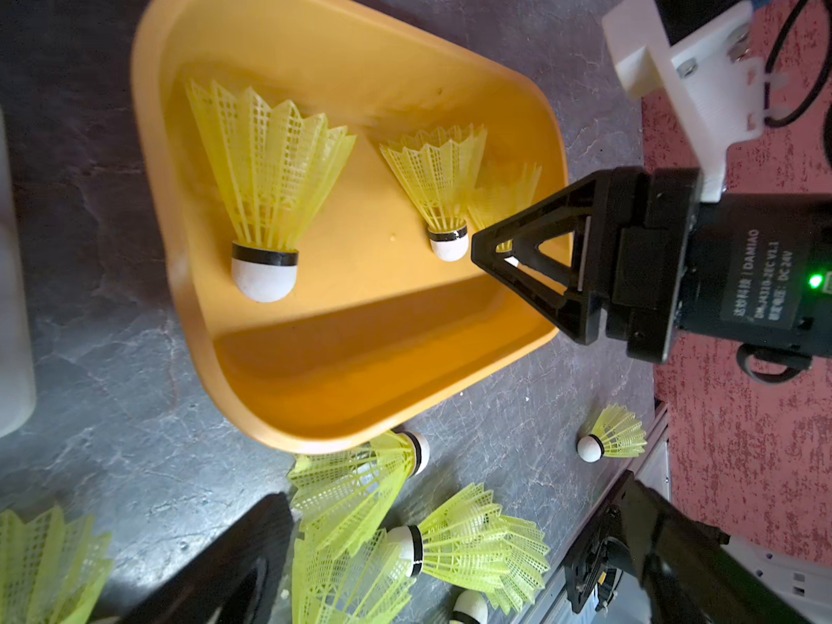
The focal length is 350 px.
left or right: which way must the shuttlecock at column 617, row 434 shift to be centred horizontally in the frame?
Left.
Keeping the shallow orange-yellow plastic storage box at column 392, row 326 where it is, which way must the shuttlecock be moved to reach it, right or left?
Left.
Down or up: in the picture, where is the shuttlecock compared with the shallow orange-yellow plastic storage box at column 392, row 326?
Down.
